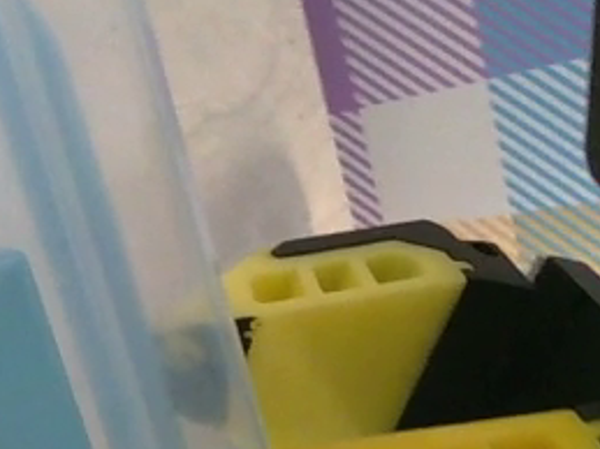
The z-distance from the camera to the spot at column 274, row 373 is 16.9 centimeters.
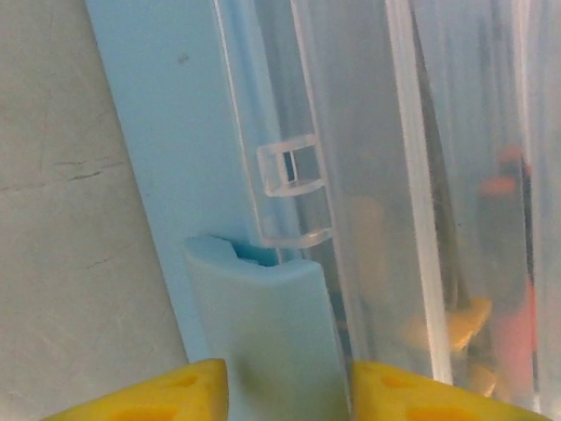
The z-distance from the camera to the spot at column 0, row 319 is 11.4 centimeters.
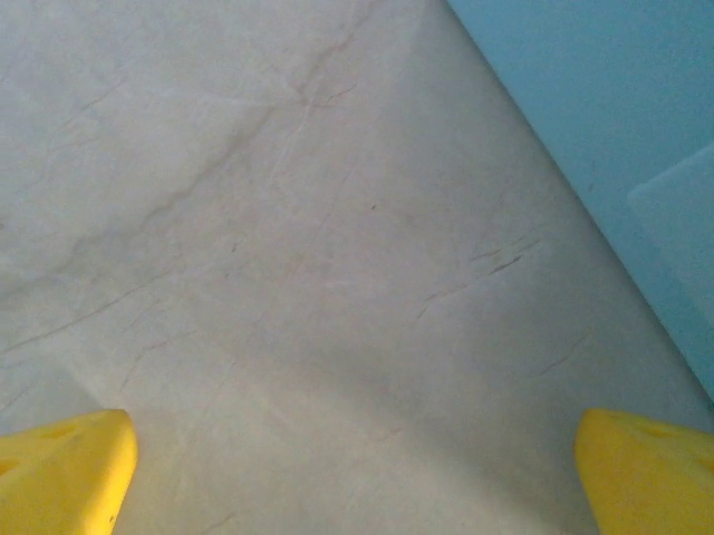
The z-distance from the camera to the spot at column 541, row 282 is 11.2 centimeters.
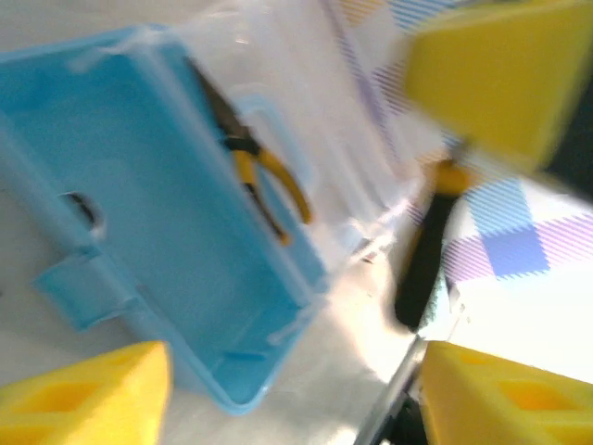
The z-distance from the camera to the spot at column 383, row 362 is 49.5 centimeters.
